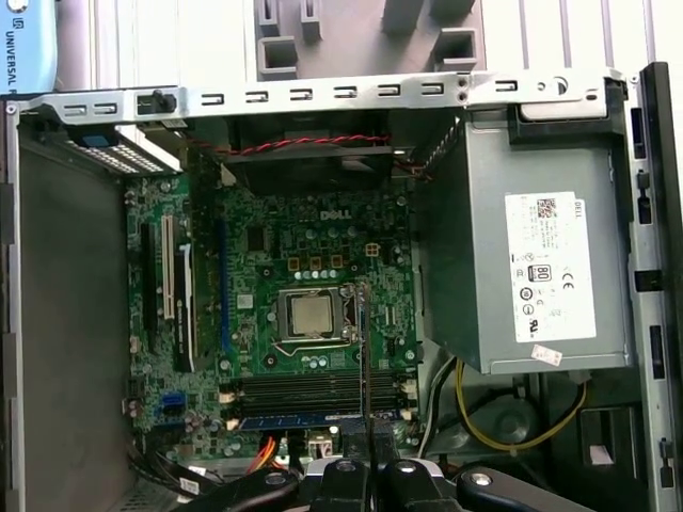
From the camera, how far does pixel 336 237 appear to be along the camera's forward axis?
1.192 feet

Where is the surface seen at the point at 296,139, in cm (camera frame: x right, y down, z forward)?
(-2.2, -6.3, 22.1)

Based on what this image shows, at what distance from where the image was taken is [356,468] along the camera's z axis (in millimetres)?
110

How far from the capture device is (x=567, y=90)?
213 millimetres

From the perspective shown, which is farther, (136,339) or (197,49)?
(197,49)

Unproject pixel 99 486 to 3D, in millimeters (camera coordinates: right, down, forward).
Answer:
(-177, 167, 309)

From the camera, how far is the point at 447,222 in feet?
0.891

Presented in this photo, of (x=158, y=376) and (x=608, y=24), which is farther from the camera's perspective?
(x=608, y=24)

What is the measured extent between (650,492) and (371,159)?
23.0cm

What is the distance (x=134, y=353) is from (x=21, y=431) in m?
0.147

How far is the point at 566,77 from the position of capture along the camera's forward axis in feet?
0.699

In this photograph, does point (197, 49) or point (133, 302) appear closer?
point (133, 302)

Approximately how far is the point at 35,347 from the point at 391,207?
10.76 inches

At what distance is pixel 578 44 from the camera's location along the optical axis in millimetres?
394

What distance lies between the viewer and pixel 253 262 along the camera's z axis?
0.362 metres

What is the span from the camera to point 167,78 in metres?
0.391

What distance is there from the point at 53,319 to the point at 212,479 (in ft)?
0.494
